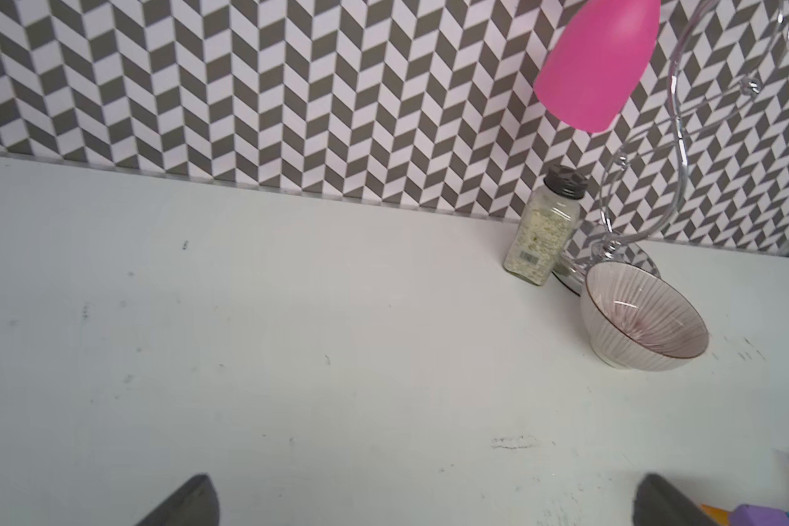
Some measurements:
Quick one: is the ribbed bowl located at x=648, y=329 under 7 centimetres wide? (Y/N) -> N
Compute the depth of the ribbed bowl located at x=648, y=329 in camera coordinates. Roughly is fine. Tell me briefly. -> From the lens, the ribbed bowl located at x=648, y=329 is about 42 centimetres away.
